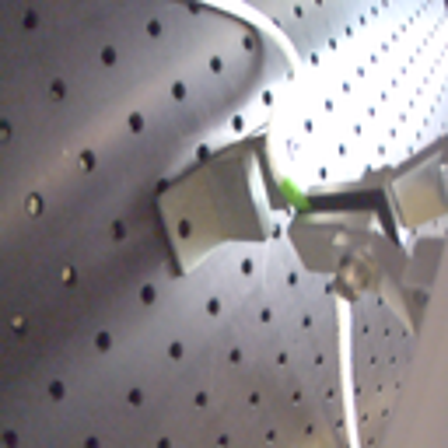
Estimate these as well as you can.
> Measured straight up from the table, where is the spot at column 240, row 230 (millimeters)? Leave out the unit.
16
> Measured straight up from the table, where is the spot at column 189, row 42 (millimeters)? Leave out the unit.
0
